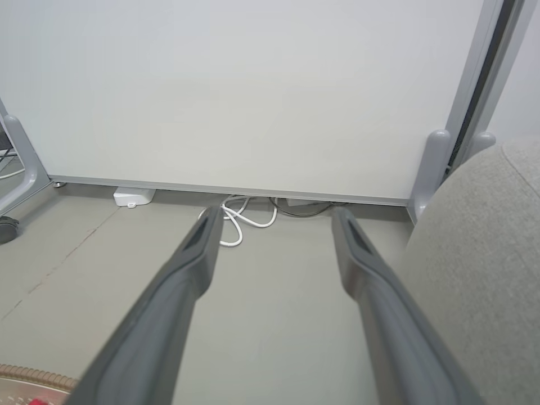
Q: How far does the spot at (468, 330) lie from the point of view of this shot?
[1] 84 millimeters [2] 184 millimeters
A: [2]
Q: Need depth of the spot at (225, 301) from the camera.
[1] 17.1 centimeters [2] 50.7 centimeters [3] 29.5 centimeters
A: [2]
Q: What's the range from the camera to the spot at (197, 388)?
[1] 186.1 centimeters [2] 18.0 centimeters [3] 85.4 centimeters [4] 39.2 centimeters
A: [4]
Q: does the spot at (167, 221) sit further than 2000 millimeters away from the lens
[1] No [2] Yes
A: [1]
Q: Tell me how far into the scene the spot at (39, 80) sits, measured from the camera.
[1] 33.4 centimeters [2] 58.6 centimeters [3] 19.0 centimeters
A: [2]
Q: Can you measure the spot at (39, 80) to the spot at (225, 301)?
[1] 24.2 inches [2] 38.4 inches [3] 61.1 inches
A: [1]
